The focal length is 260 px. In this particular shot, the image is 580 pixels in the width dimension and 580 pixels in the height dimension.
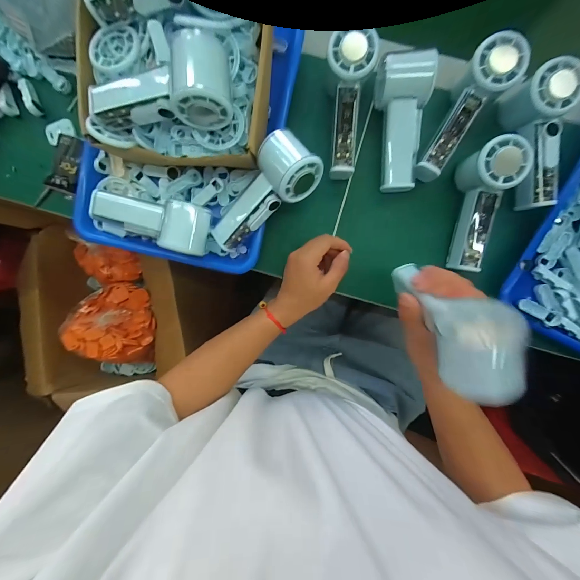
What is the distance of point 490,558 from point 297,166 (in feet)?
1.12

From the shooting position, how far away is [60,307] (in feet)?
2.11

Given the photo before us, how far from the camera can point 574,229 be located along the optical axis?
0.34 m

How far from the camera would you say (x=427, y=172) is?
322 millimetres

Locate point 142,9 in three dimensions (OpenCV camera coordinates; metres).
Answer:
(-0.146, -0.277, 0.256)

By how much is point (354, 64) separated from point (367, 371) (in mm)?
425

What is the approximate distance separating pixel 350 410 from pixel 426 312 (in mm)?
167

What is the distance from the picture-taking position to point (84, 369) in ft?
2.27

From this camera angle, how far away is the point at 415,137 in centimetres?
31.7

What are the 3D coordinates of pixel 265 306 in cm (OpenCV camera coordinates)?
(-3.2, 2.2, 33.7)

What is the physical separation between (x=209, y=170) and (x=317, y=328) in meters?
0.31

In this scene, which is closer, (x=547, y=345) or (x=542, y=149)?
(x=542, y=149)

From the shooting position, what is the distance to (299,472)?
0.20m

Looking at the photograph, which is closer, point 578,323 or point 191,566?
point 191,566

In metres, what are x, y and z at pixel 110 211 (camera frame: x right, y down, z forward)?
(-0.226, -0.100, 0.328)

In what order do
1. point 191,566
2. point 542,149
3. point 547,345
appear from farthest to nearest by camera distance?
point 547,345
point 542,149
point 191,566

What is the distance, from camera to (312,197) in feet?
1.42

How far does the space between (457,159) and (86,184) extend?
0.50 m

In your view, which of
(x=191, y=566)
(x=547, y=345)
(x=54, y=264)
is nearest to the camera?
(x=191, y=566)

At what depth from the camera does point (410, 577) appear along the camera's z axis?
0.486 feet

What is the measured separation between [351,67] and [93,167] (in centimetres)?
34.5

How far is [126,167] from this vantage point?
35.3 cm
